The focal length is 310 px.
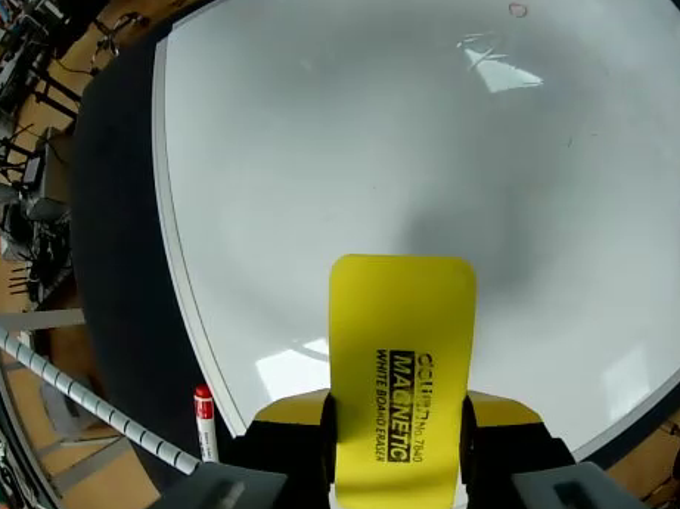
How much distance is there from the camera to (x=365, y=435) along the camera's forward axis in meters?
0.091

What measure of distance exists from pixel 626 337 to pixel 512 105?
22.2cm

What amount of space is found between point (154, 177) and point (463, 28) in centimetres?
31.2

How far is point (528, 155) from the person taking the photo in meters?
0.197

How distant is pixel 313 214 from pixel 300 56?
14.6 cm

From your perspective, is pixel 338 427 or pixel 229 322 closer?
pixel 338 427

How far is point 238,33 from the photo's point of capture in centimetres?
24.8

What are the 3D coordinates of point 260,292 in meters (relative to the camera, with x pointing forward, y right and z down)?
(0.219, -0.058, 0.027)

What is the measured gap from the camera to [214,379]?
0.220 meters

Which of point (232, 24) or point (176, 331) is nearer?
point (176, 331)

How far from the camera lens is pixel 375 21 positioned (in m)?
0.226

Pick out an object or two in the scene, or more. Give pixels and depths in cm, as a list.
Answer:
- flat yellow plastic eraser [401,372]: 9.2 cm

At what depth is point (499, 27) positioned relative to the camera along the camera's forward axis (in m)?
0.208

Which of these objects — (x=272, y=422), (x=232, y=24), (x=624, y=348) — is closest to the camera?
(x=272, y=422)

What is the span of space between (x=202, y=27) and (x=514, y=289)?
16.04 inches

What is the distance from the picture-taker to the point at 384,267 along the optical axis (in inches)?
3.80

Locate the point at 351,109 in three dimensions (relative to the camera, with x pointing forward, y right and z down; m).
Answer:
(0.220, 0.005, -0.110)

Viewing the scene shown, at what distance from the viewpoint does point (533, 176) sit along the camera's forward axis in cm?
19.5
